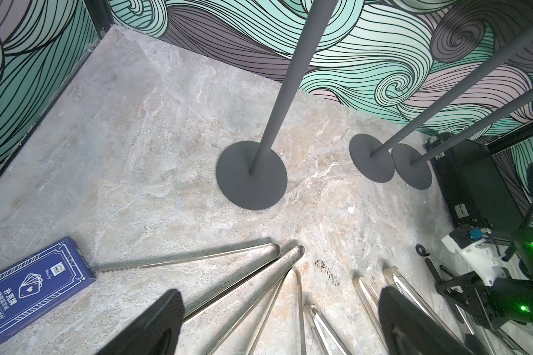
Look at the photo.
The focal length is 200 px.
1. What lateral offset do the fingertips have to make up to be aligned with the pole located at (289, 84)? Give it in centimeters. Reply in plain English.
About 1 centimeter to the right.
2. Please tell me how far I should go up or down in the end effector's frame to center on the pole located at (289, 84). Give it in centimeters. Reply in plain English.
Offset is 8 centimeters up.
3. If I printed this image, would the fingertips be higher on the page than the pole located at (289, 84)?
No.
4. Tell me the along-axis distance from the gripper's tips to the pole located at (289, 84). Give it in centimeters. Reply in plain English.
Around 18 centimeters forward.
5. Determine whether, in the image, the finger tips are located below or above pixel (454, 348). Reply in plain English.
In the image, the finger tips are above pixel (454, 348).
